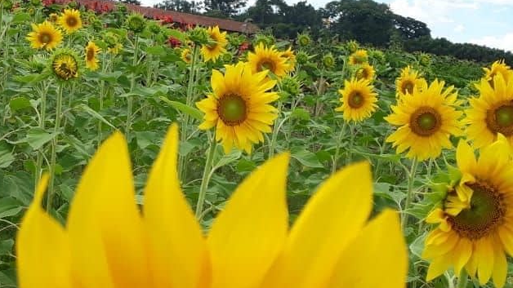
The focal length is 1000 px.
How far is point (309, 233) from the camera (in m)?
1.123
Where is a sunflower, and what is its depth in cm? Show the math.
Pixel: (239, 107)
Opposite edges: (236, 147), (243, 63)
Apparent span = √((243 - 236)² + (147 - 63)²) = 84 px
Physical span ≈ 20.1 cm
Depth = focal length · physical span / apparent span = 1000 · 20.1 / 84 = 239.3 cm
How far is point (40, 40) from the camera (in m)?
3.768
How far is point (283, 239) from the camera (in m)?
1.133
